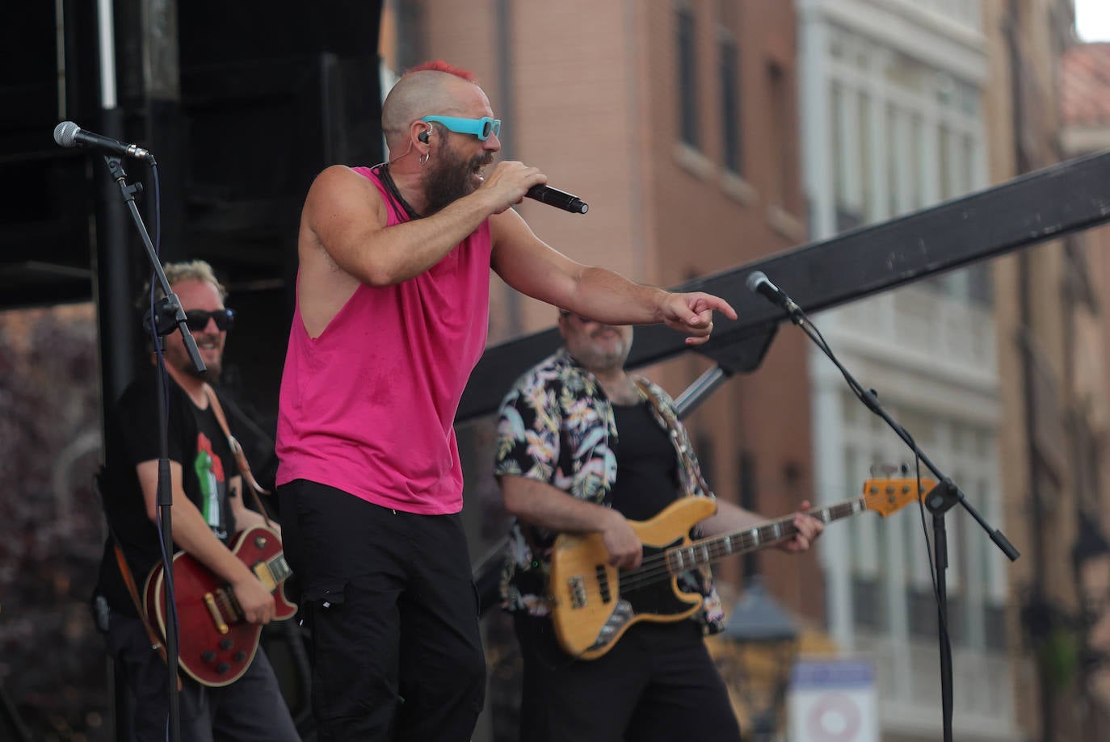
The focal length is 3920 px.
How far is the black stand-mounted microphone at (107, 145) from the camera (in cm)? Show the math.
Opposite edges: (53, 134), (149, 153)
True size across the line of sight ≈ 25.5 cm
Apparent size = √((149 − 53)² + (153 − 134)²) = 98 px
Distance from the camera = focal length × true size ÷ apparent size = 3920 × 25.5 ÷ 98 = 1020.0 cm
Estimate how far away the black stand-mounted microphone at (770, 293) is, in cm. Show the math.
Opposite edges: (753, 271), (800, 315)
True size across the line of sight ≈ 19.0 cm
Apparent size = √((800 − 753)² + (315 − 271)²) = 64 px
Distance from the camera = focal length × true size ÷ apparent size = 3920 × 19.0 ÷ 64 = 1163.8 cm
